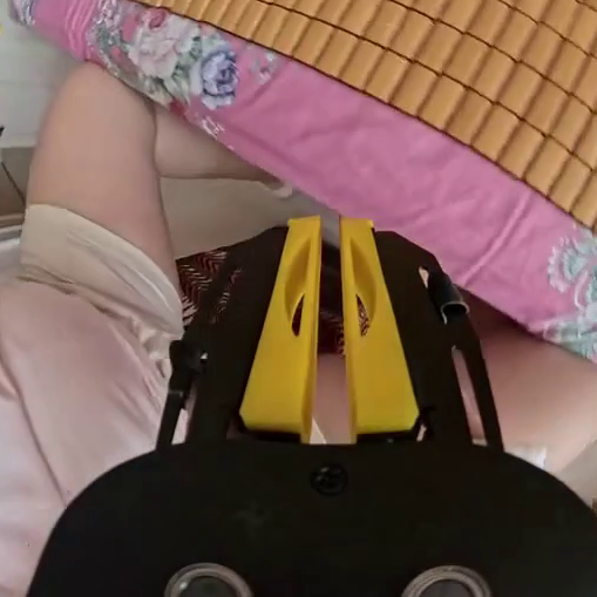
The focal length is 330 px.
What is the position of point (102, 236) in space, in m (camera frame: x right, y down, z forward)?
(-0.210, -0.056, 0.315)

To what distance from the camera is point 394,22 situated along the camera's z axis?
0.599 ft

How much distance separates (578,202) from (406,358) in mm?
227

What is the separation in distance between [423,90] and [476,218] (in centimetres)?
10.8

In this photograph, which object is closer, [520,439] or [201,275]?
[520,439]

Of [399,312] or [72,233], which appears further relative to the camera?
[72,233]

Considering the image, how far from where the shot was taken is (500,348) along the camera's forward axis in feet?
0.889

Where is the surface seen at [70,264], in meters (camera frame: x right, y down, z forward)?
(-0.233, -0.023, 0.296)

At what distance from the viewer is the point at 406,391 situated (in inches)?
2.67

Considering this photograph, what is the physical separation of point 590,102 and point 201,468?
0.297 meters

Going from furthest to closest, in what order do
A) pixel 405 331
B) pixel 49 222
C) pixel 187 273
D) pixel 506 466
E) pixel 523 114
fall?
1. pixel 187 273
2. pixel 49 222
3. pixel 523 114
4. pixel 405 331
5. pixel 506 466

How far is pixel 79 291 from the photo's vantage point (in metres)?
0.287

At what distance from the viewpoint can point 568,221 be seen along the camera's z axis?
192 mm

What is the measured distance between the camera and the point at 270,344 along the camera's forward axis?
0.260 feet

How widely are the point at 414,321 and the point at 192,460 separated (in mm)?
58

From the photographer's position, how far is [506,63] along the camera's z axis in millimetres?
165

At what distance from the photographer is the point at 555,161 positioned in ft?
0.584

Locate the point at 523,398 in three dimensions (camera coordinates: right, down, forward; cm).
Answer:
(18.5, 9.4, 23.7)

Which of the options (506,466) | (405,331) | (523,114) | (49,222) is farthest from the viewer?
(49,222)

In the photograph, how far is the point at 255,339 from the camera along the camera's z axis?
80mm

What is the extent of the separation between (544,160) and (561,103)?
0.046 m

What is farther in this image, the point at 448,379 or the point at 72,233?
the point at 72,233

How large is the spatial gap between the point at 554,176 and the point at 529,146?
0.030 metres
